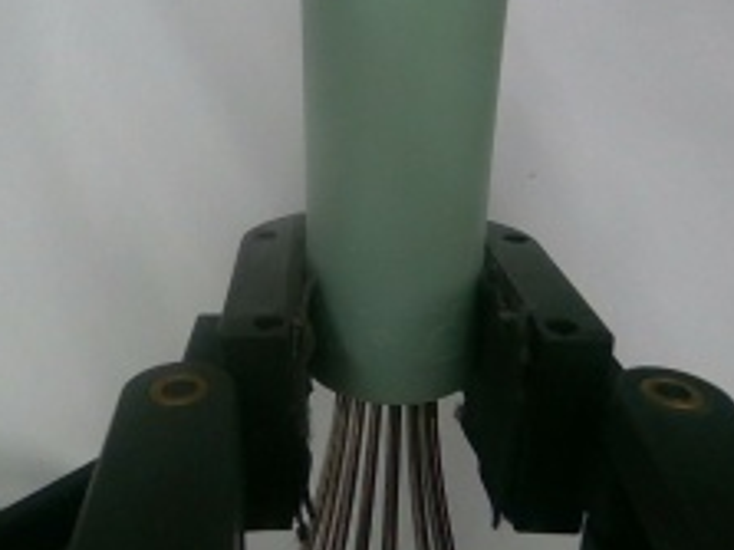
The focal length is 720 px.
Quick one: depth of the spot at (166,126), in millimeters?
183 millimeters

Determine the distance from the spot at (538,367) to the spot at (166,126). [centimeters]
13.6 centimeters

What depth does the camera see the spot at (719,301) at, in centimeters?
21.9 centimeters

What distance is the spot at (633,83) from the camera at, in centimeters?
22.3 centimeters

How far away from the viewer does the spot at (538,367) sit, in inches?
3.0 inches

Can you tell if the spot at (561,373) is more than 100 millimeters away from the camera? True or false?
False

